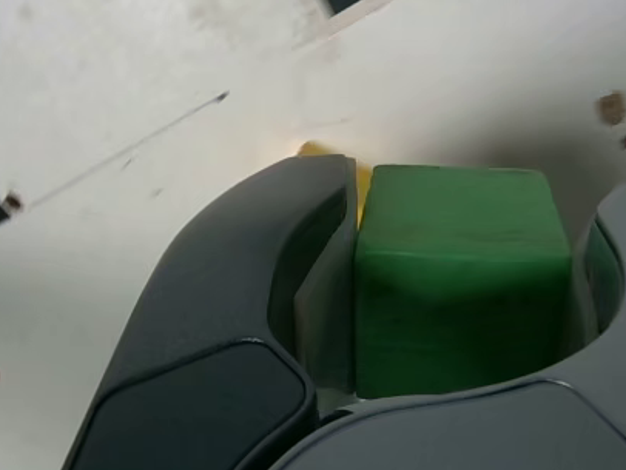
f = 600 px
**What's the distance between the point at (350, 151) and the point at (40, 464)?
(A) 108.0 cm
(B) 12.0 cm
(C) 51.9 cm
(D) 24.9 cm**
(D) 24.9 cm

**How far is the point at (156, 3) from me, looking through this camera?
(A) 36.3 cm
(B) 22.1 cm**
(B) 22.1 cm

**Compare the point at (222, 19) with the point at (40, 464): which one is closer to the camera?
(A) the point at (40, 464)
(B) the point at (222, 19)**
(B) the point at (222, 19)

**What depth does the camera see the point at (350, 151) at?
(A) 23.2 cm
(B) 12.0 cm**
(A) 23.2 cm

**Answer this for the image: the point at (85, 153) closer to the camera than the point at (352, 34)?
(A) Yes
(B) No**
(B) No

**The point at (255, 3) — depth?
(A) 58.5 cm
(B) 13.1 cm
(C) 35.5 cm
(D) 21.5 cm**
(D) 21.5 cm

